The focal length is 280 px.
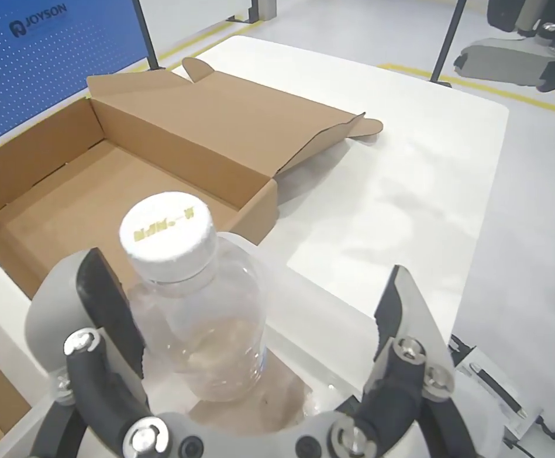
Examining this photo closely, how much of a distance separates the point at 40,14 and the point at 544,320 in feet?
9.94

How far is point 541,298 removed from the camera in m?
1.06

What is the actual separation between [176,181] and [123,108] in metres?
0.12

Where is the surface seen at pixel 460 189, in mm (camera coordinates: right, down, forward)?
(232, -50, 376)

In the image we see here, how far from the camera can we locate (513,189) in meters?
1.43

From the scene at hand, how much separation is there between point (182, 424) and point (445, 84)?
8.201ft

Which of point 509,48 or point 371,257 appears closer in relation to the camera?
point 509,48

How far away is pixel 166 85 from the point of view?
465mm

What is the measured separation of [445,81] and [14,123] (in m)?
3.04

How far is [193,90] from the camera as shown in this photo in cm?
45.8

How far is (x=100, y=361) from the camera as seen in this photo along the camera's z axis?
0.236ft

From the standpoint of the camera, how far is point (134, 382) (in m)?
0.08

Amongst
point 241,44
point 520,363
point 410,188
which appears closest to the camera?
point 410,188

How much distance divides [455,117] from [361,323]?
44.3cm

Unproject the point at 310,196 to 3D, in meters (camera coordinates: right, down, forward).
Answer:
(0.041, -0.040, 0.359)

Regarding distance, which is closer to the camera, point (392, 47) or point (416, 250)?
point (416, 250)

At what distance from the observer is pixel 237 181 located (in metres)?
0.31

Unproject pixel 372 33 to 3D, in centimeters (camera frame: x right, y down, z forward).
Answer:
(87.4, -179.7, 272.7)

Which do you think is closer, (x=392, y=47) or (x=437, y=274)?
(x=437, y=274)

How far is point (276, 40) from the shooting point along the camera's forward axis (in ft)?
8.78

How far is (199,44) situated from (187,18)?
0.747 feet

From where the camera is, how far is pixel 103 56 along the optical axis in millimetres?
2067

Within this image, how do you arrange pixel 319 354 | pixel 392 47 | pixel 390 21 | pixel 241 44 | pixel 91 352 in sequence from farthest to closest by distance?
pixel 390 21
pixel 392 47
pixel 241 44
pixel 319 354
pixel 91 352
